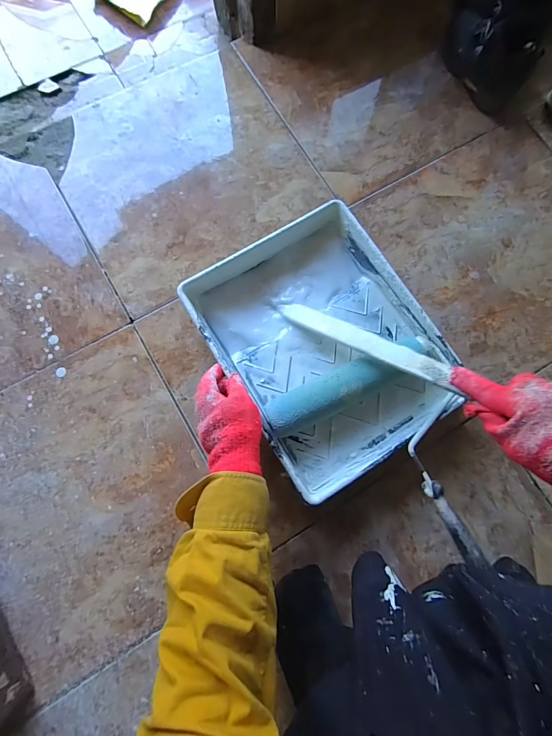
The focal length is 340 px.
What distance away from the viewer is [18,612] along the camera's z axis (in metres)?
0.466

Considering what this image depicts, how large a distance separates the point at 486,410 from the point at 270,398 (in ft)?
0.879

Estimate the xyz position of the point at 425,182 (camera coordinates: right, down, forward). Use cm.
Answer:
(26.8, -33.1, 60.0)

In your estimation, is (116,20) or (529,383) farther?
(116,20)

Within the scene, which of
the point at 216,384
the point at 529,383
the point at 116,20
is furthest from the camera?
the point at 116,20

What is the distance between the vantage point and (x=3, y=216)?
57.0 cm

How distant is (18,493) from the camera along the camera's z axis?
0.495 meters

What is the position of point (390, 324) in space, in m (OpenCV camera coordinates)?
(0.176, -0.066, 0.517)

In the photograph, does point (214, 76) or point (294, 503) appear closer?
point (294, 503)

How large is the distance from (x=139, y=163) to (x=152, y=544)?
616 mm

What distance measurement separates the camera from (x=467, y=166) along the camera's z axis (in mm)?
607

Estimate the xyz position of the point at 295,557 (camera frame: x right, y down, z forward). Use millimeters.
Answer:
(29, 267, 484)

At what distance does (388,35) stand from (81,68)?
0.604 metres

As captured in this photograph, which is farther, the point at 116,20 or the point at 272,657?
the point at 116,20

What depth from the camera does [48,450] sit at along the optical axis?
1.655 ft

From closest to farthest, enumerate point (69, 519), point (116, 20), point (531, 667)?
point (531, 667), point (69, 519), point (116, 20)

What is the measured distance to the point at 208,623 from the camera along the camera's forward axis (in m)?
0.288

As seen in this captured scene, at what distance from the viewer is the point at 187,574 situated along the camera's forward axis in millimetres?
311

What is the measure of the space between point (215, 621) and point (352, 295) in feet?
1.450

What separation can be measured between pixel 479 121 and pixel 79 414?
86.3 centimetres

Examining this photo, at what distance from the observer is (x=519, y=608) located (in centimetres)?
20.0

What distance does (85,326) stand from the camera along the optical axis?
1.777 ft

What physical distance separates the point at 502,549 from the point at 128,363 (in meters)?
0.620
